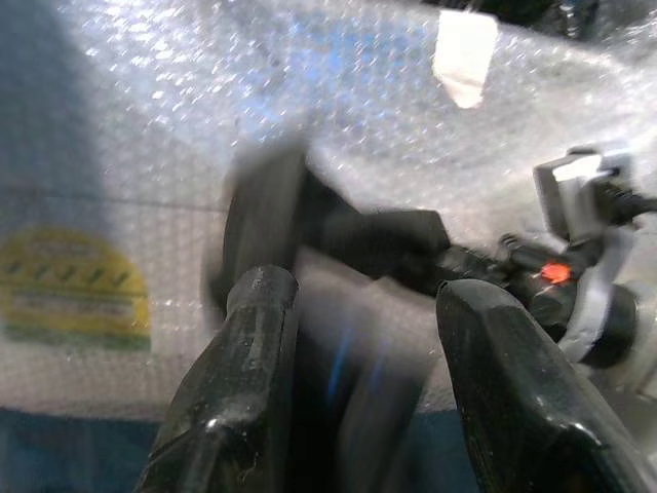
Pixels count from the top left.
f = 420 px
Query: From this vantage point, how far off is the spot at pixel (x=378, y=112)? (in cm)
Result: 23.1 centimeters
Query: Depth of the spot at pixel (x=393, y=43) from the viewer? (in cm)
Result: 22.2 centimeters
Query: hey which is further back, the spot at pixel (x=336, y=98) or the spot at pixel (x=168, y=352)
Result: the spot at pixel (x=168, y=352)
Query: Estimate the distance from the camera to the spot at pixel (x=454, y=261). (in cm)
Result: 21.2 centimeters
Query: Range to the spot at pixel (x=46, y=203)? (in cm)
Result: 21.2 centimeters
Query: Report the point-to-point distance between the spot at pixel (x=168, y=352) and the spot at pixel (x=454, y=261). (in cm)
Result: 18.5 centimeters
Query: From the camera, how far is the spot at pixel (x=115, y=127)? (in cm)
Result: 20.2 centimeters
